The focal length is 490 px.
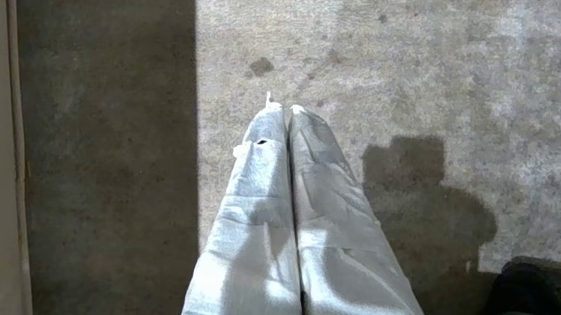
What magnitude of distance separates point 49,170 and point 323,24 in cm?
33.9

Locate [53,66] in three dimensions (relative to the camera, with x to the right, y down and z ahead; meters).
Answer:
(-0.245, -0.098, 0.501)

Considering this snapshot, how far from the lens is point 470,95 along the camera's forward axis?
1.791 ft

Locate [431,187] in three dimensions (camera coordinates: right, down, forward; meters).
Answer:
(0.167, 0.033, 0.559)

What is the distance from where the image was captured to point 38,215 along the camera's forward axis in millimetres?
524

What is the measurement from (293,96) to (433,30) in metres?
0.17

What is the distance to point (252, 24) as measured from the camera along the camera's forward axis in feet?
1.69

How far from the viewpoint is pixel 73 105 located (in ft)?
1.67

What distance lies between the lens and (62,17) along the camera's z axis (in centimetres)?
49.4

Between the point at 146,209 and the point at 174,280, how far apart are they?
8.9 centimetres

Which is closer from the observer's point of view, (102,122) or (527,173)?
(102,122)

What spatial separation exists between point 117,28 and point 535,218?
0.51 metres

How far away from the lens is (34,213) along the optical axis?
523 mm

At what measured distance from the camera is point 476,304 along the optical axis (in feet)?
1.92

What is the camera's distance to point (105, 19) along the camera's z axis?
499mm

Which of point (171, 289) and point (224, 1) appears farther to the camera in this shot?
point (171, 289)

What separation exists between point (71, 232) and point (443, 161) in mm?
424

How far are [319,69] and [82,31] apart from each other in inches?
10.17

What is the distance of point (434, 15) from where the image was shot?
529mm

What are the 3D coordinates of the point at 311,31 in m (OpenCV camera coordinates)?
(0.032, -0.136, 0.521)
